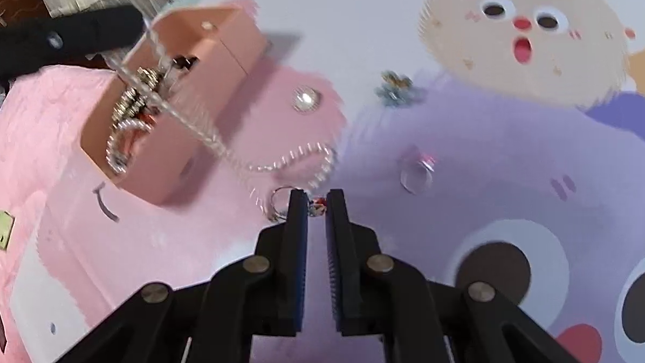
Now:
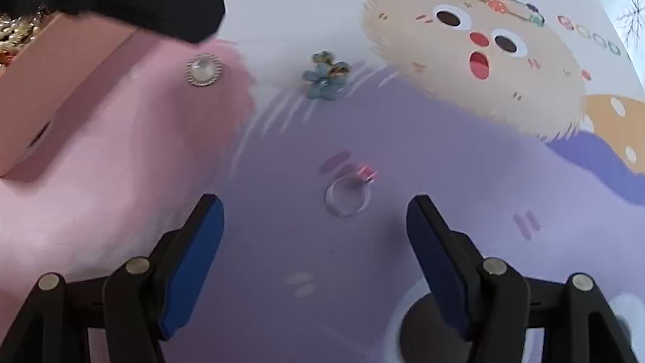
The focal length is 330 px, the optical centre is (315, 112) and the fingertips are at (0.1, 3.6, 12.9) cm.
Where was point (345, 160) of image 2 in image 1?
[413, 152]
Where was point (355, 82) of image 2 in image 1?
[418, 88]
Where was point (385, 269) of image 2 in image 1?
[447, 227]
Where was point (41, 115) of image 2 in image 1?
[185, 153]
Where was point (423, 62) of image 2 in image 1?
[472, 59]
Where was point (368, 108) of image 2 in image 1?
[430, 108]
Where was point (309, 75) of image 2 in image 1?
[379, 90]
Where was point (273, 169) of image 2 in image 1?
[363, 165]
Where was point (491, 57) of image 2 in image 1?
[533, 39]
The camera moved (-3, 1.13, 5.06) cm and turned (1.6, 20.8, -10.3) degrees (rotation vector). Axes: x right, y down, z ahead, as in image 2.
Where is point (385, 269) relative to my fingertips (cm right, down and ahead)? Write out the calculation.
Match in image 1: (447, 227)
Lens distortion: too large to triangulate
Estimated depth ≈ 11.4 cm
Right of the camera ≈ 2.7 cm
Down from the camera ≈ 6.0 cm
Offset = (right, down, depth) - fingertips = (2.7, 6.0, 11.4) - (0.1, 3.6, 12.9) = (2.6, 2.4, -1.5) cm
Between the fingers? no
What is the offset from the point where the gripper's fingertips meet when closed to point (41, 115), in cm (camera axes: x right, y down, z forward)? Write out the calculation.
Match in image 1: (185, 153)
Lens distortion: too large to triangulate
Estimated depth ≈ 14.1 cm
Right of the camera ≈ -15.8 cm
Down from the camera ≈ 0.2 cm
Offset = (right, down, depth) - fingertips = (-15.8, 0.2, 14.1) - (0.1, 3.6, 12.9) = (-15.9, -3.4, 1.2) cm
Between the fingers? no
